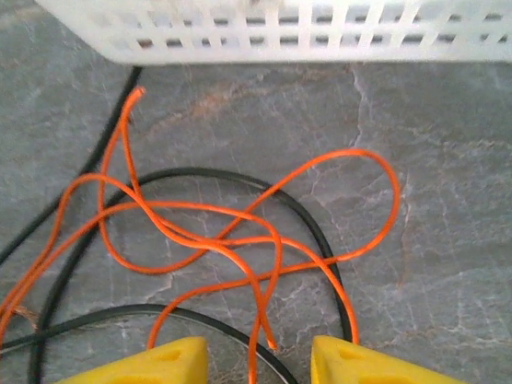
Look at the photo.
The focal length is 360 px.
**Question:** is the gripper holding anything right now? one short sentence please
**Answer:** no, the gripper's fingers are open with nothing held between them.

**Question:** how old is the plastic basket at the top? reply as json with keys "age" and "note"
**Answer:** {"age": null, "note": "can't tell the basket's age from a photo"}

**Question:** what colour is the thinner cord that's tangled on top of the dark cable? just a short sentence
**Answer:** the thinner cord is bright orange.

**Question:** Is the white slotted plastic basket at pixel (237,53) at a distance of less than 4.5 cm from the tips of the gripper fingers? Yes or no?
**Answer:** No

